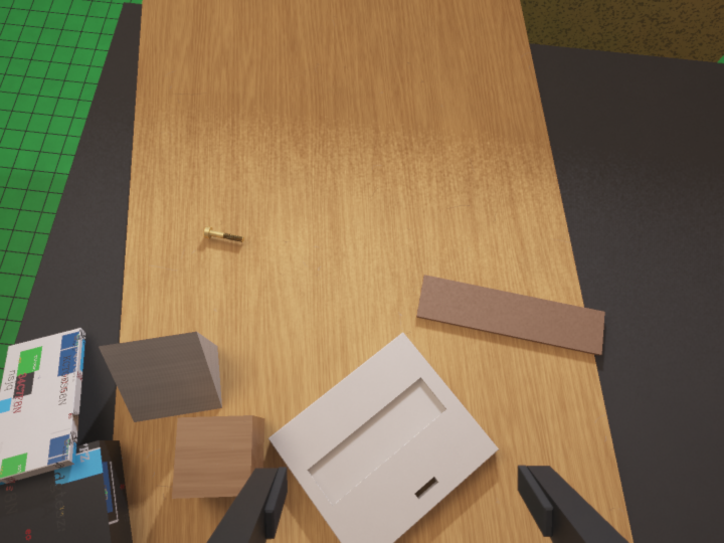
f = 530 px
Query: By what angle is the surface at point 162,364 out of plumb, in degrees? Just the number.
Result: 40
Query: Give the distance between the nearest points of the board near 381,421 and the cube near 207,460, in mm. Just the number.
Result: 4
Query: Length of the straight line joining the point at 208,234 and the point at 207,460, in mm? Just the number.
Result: 173
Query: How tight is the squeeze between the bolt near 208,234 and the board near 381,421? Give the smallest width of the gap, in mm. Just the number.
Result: 135
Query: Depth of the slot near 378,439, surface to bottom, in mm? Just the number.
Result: 4
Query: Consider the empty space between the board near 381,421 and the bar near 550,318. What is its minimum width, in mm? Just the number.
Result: 18
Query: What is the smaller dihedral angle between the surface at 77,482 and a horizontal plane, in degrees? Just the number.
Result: 0
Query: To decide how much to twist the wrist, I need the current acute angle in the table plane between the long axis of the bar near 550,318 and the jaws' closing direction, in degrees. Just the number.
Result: 13
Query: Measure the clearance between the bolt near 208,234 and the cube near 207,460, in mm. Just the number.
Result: 135
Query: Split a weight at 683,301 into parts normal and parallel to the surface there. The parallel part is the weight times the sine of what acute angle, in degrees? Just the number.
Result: 0
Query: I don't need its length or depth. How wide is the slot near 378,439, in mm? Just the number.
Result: 29
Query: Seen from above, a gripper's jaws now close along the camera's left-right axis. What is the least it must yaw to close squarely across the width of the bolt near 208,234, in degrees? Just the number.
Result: 81
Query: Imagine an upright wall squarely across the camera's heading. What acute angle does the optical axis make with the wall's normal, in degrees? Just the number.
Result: 72
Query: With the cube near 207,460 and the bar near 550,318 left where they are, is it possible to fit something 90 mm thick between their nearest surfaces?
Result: Yes.
